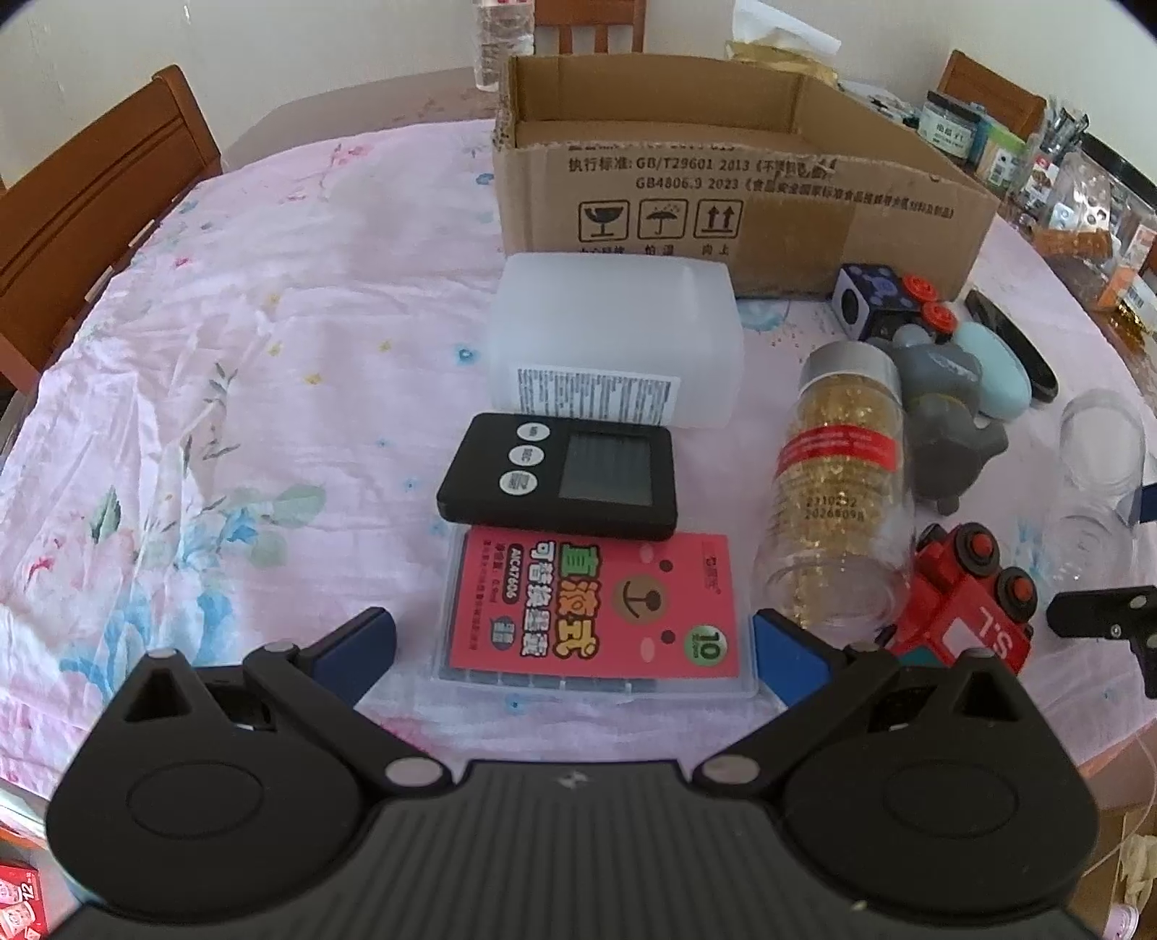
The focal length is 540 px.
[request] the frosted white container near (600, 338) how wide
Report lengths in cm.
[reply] Roughly 8.1 centimetres
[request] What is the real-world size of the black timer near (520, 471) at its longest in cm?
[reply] Roughly 6.8 centimetres
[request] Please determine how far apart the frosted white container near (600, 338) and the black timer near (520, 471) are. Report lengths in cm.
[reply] Roughly 4.8 centimetres
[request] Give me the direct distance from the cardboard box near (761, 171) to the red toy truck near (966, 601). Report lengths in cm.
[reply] Roughly 17.2 centimetres
